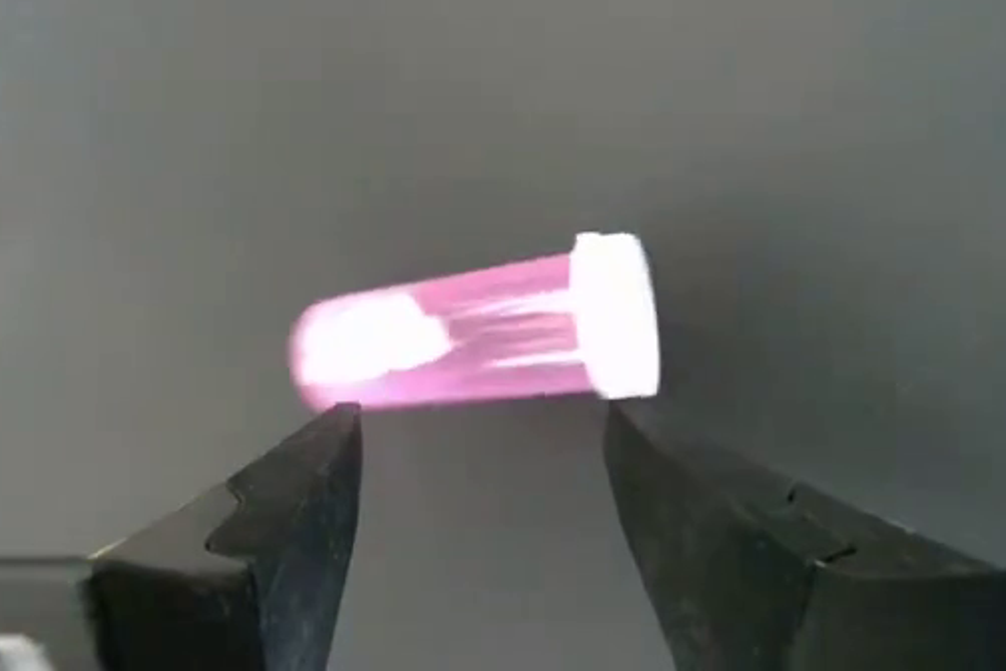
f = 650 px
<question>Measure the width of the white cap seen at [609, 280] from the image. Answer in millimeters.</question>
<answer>Approximately 12mm</answer>
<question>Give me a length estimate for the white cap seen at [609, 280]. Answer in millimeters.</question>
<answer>Approximately 26mm</answer>
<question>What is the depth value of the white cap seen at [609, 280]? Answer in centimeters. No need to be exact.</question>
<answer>Approximately 10cm</answer>
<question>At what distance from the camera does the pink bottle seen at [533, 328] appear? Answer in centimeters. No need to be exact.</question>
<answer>Approximately 10cm</answer>
